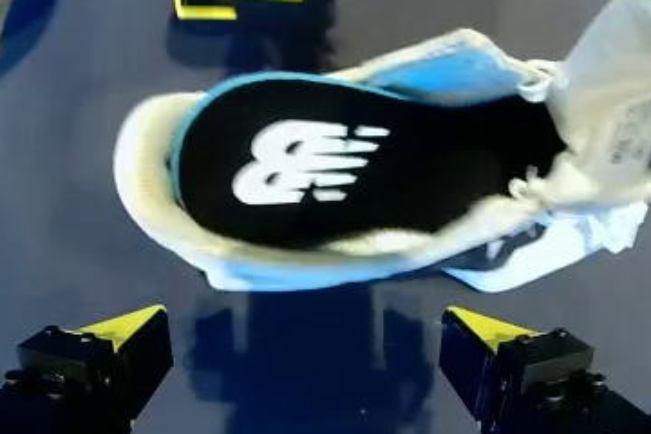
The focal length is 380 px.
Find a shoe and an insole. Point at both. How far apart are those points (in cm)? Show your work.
Shoe: pixel (393, 165), depth ~ 14.3 cm
Insole: pixel (288, 160), depth ~ 12.7 cm
Offset in the image plane ~ 3.9 cm
Depth offset = 14.3 - 12.7 = 1.6 cm
Total distance = sqrt(offset in the image plane**2 + depth offset**2) = sqrt(3.9**2 + 1.6**2) = 4.2 cm
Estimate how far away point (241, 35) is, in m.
0.242
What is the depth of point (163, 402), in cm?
18.9
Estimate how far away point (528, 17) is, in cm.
24.2
